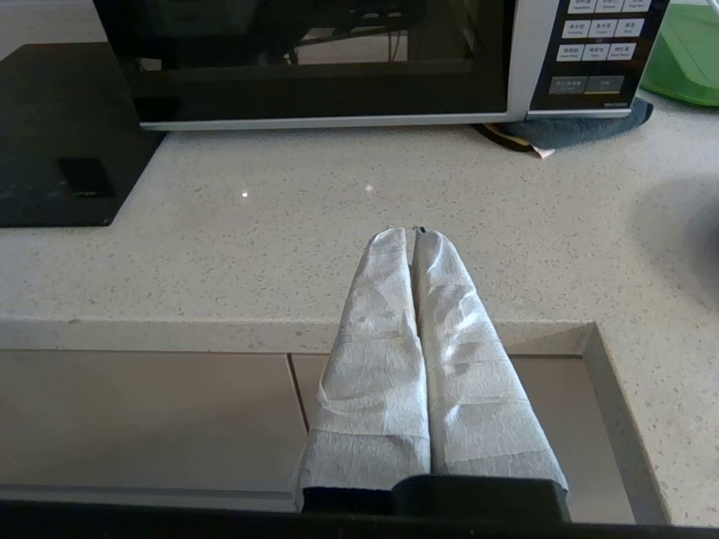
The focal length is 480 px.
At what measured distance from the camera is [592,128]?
497 millimetres

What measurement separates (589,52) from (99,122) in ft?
1.694

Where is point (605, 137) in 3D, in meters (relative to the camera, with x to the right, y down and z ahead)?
(0.257, -0.138, 0.498)

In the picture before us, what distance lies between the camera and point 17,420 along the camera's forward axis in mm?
458

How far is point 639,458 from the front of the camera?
0.917ft

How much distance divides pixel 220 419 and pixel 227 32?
35.1 cm

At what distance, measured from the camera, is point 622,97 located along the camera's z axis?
0.468m

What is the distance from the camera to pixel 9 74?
636 mm

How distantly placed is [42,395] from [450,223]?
15.46 inches

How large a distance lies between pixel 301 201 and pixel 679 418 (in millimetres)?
331

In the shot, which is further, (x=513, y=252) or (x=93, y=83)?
(x=93, y=83)

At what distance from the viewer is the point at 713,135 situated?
0.497 meters

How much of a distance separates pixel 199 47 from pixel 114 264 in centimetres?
21.0

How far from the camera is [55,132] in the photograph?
531mm

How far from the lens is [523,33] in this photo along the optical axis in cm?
40.7

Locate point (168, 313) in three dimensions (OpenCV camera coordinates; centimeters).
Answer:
(-14.3, 3.3, 35.9)

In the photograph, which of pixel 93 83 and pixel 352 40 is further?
pixel 93 83

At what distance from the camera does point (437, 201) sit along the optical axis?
0.439 m

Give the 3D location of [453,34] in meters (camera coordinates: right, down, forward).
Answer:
(0.083, -0.208, 0.423)

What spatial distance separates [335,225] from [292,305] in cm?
9.3

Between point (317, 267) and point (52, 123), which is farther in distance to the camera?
point (52, 123)
